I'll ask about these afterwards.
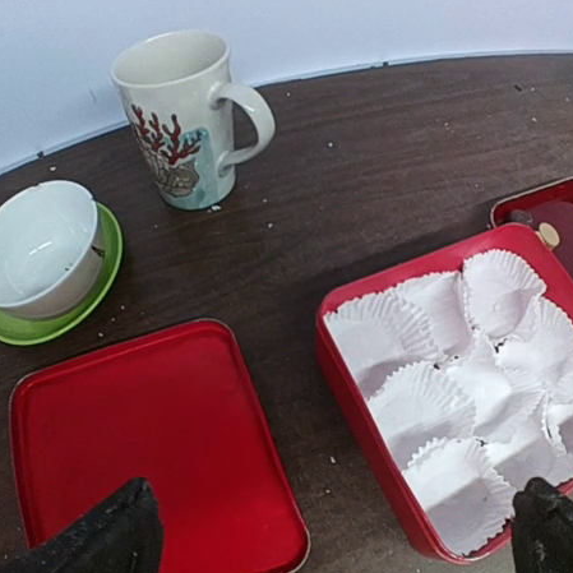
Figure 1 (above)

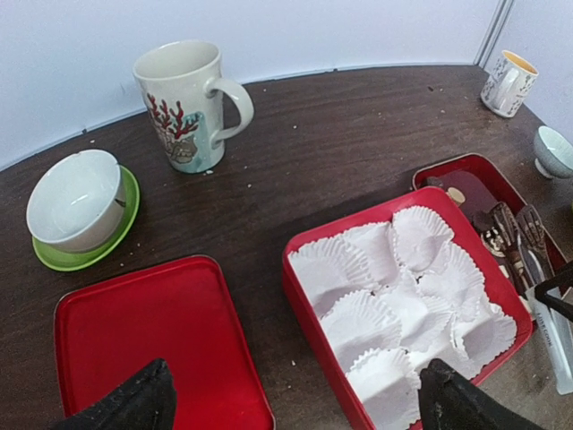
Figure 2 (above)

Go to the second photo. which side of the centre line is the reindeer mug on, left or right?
left

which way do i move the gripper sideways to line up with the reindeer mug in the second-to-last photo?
left

